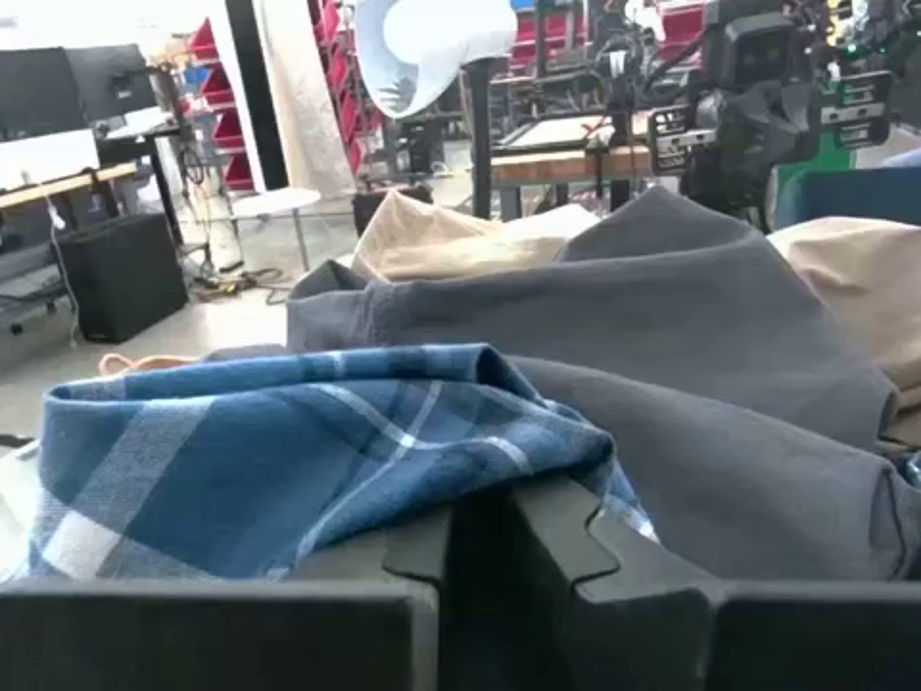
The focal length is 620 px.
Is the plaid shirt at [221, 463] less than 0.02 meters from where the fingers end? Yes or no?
no
